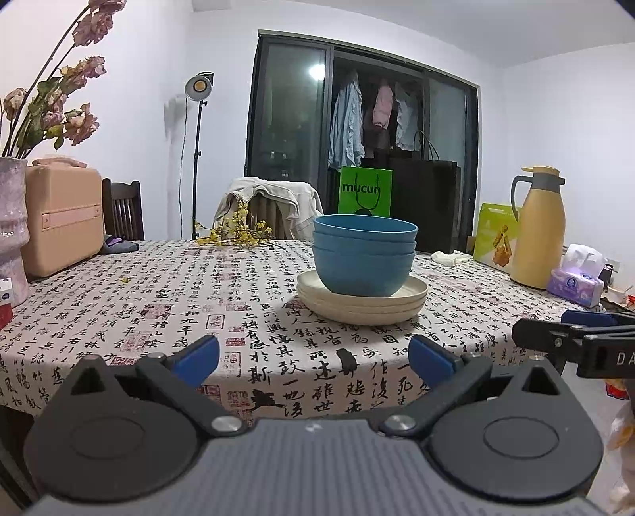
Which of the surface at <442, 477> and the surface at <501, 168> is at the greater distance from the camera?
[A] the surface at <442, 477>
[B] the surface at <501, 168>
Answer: B
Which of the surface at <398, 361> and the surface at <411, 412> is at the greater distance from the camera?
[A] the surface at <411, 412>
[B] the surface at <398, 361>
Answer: B
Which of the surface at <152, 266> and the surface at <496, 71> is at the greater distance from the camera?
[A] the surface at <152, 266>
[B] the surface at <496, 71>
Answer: B
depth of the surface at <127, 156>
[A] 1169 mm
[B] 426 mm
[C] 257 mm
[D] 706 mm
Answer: A
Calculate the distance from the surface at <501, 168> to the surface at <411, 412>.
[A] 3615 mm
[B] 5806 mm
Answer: A
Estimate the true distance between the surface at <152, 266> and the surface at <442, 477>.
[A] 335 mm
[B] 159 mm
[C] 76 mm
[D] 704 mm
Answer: D
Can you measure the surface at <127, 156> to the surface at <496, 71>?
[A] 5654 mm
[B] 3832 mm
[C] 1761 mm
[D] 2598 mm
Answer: B
